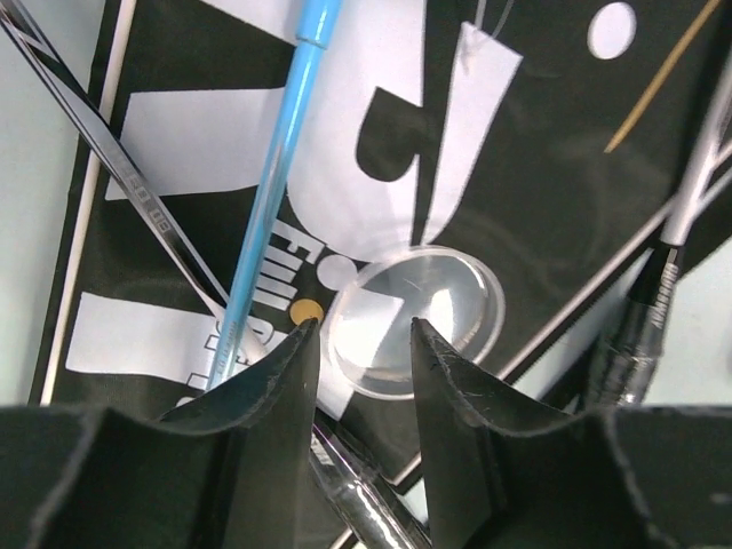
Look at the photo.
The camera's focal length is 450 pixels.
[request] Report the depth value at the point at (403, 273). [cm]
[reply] 15.9 centimetres
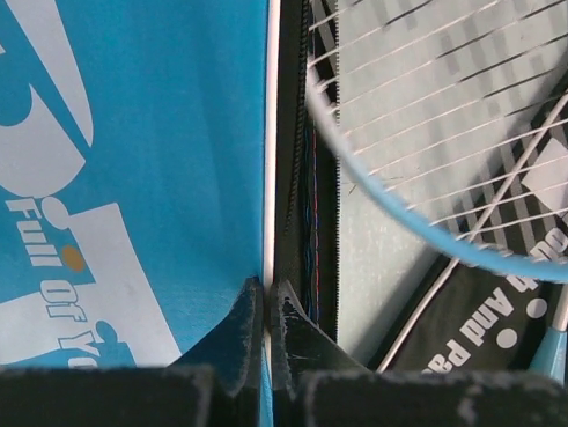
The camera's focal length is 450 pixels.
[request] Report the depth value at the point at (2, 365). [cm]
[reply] 21.5 centimetres
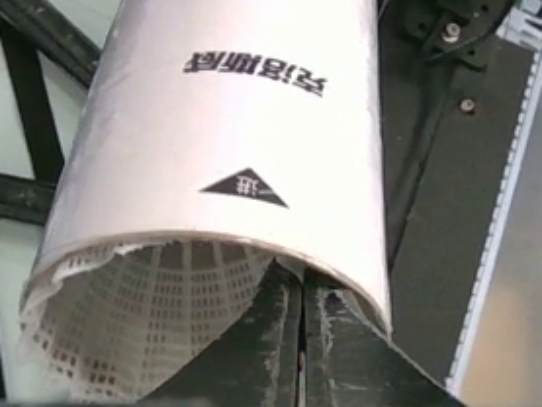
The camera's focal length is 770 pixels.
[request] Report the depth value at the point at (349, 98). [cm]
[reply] 14.5 centimetres
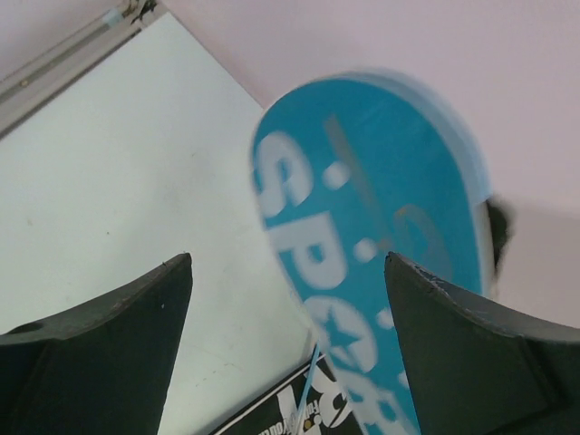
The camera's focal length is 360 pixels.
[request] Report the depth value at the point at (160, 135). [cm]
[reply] 49.1 centimetres
